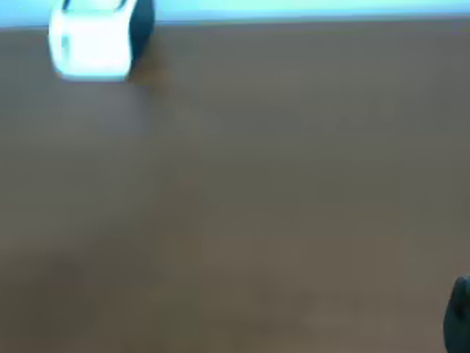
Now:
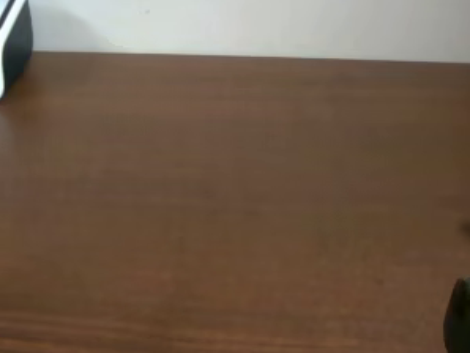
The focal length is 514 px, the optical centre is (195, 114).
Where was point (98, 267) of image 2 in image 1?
[235, 245]
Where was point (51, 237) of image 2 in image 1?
[187, 213]
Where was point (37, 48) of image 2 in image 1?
[158, 20]
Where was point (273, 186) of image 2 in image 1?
[411, 163]
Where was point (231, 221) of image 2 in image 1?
[367, 200]
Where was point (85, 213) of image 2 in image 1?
[218, 190]
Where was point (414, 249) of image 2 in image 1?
out of view
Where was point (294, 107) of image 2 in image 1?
[429, 74]
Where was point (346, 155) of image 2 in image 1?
out of view
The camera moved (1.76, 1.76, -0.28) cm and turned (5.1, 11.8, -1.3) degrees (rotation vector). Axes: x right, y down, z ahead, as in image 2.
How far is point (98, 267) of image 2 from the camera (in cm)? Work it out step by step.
In image 1: (235, 245)
Lens distortion: small
Without the rotation = (235, 245) rotated by (-5.1, -11.8, 1.3) degrees = (125, 296)
Shift in y = 296 − 267 = 29 px
Pixels from centre = 296 − 114 = 182 px
Depth = (focal length × move down − pixels from centre × move ahead) ÷ shift = (514 × 1.76 − 182 × (-0.28)) ÷ 29 = (904.64 − (-50.96)) ÷ 29 = 955.6 ÷ 29 = 33.0 cm
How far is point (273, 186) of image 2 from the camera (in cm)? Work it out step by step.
In image 1: (411, 163)
Lens distortion: small
Without the rotation = (411, 163) rotated by (-5.1, -11.8, 1.3) degrees = (295, 209)
Shift in y = 209 − 186 = 23 px
Pixels from centre = 209 − 114 = 95 px
Depth = (focal length × move down − pixels from centre × move ahead) ÷ shift = (514 × 1.76 − 95 × (-0.28)) ÷ 23 = (904.64 − (-26.6)) ÷ 23 = 931.24 ÷ 23 = 40.5 cm
